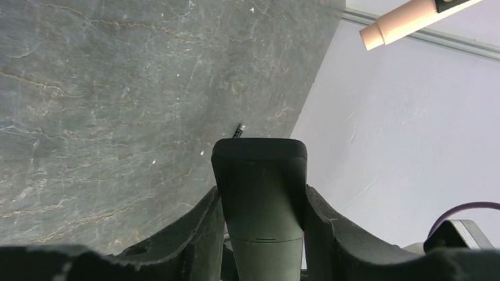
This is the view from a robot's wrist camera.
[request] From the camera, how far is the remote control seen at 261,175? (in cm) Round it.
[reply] 13 centimeters
